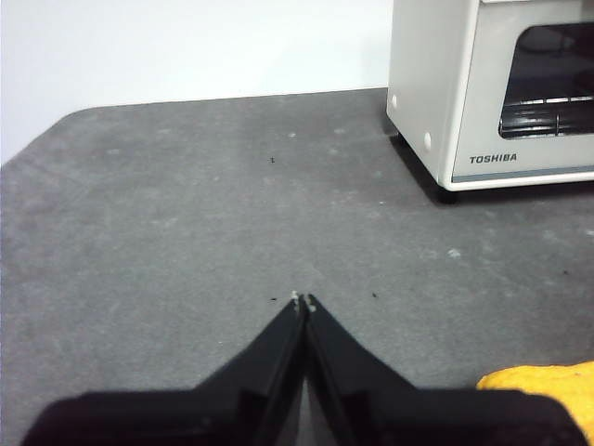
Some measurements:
hmm, the oven at pixel <492, 93>... left of my hand or right?
Right.
Along the approach direction, how far must the gripper still advance to reach the oven at pixel <492, 93>? Round it.
24 cm.
Estimate the vertical offset, in the gripper's frame, from the end-effector axis to the oven at pixel <492, 93>. Round it.
Up: 5 cm.
